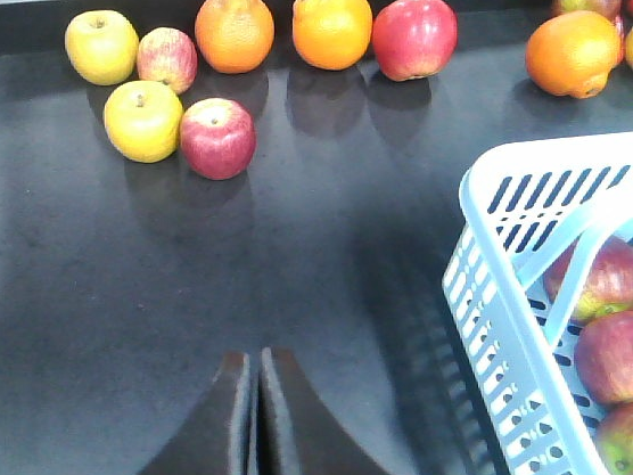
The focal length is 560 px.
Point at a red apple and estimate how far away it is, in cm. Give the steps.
Location: (413, 30)
Endpoints: (371, 40), (457, 40)
Apparent span = 457 - 371 = 86 px
Real span ≈ 9.2 cm
Depth = focal length * real span / apparent span = 560 * 9.2 / 86 = 59.9 cm
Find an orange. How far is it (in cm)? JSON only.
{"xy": [573, 50], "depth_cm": 60.0}
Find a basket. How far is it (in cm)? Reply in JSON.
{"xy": [533, 197], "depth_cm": 47.1}
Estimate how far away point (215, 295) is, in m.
0.514
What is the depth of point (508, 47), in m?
0.716
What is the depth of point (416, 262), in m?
0.536
